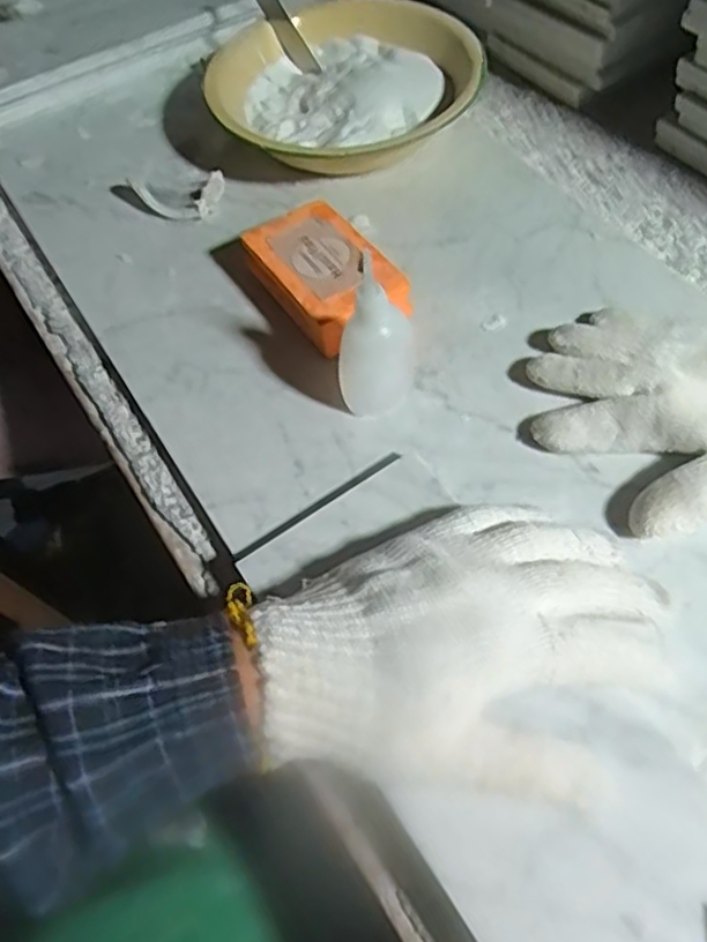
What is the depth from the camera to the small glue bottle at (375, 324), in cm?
37.9
